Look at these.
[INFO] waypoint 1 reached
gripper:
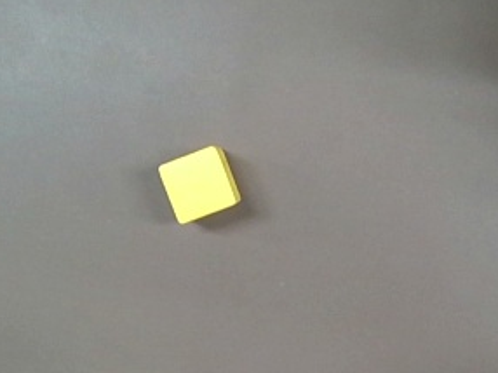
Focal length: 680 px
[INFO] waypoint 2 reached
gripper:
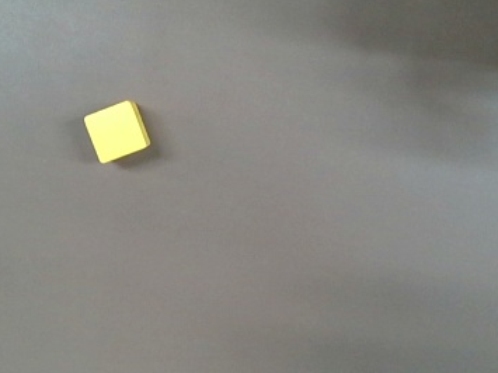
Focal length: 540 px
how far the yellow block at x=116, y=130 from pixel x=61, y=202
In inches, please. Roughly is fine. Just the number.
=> 5
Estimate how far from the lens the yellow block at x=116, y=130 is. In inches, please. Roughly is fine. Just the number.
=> 21
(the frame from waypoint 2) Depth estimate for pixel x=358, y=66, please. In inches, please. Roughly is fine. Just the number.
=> 23
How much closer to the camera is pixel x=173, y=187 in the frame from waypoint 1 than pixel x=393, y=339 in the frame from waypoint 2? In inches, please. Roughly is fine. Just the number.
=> 3
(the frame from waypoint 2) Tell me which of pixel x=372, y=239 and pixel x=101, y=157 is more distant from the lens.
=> pixel x=372, y=239
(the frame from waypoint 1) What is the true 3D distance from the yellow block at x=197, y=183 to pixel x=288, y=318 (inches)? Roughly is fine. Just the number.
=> 6
